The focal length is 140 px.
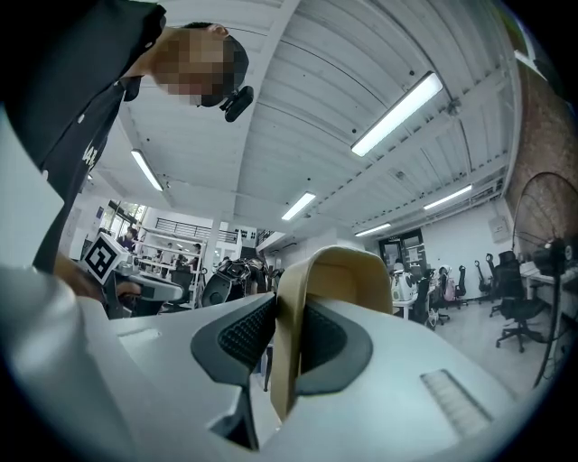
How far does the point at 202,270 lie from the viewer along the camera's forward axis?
306.3 centimetres

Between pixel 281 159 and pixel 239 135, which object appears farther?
pixel 281 159

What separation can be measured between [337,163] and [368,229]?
2.40 metres

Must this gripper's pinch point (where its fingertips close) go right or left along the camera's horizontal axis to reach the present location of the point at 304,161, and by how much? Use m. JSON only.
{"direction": "right", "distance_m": 0.293}

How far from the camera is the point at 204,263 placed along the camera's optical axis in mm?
3391

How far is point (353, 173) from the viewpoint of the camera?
7.291 ft

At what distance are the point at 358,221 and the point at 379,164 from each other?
8.671 feet

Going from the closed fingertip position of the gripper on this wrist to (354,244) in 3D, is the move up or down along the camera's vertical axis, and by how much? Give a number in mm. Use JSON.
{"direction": "down", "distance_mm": 550}

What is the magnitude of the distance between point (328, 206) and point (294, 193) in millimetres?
828

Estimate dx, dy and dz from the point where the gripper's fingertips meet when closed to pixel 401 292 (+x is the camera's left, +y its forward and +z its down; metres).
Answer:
(-1.577, 1.345, 0.843)

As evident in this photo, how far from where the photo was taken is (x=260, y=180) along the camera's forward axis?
8.470 ft

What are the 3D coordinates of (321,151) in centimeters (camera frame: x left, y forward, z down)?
(-51.7, 185.2, -114.6)

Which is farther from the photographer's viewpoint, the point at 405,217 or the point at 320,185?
the point at 405,217

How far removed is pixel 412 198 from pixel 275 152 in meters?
3.42

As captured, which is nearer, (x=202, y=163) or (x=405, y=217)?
(x=202, y=163)

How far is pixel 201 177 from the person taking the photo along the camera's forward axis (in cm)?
246.9

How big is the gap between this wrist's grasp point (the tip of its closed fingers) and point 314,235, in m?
5.38

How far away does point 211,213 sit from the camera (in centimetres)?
395.5

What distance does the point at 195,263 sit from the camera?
3025 millimetres

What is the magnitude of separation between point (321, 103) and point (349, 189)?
164.7 cm

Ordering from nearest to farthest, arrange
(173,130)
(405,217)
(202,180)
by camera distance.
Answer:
(173,130), (202,180), (405,217)

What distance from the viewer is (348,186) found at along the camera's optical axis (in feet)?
8.16

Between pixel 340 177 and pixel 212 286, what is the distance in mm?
2673

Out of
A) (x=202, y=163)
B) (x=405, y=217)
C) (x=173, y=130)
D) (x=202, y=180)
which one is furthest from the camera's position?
(x=405, y=217)

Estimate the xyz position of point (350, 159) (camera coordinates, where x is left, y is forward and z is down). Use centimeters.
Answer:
(-101.0, 192.6, -109.2)

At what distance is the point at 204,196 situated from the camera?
3158 millimetres

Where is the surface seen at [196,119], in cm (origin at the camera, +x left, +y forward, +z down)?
(120.1, 132.3, -143.5)
